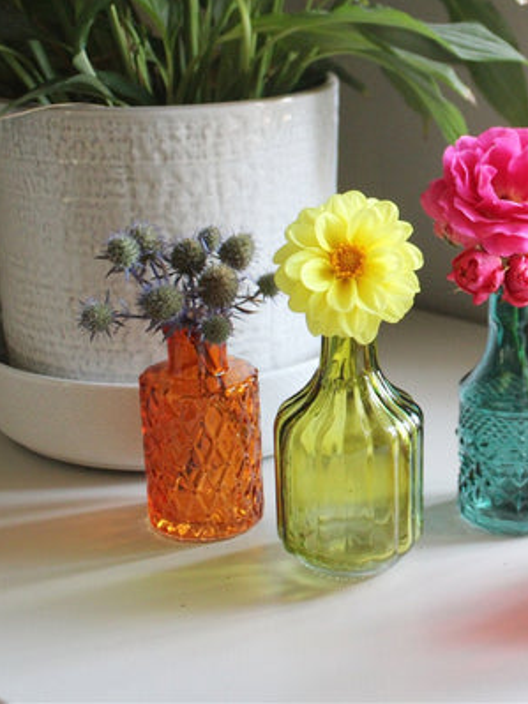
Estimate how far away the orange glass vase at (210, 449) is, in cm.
72.0
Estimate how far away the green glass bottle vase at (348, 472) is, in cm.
68.3
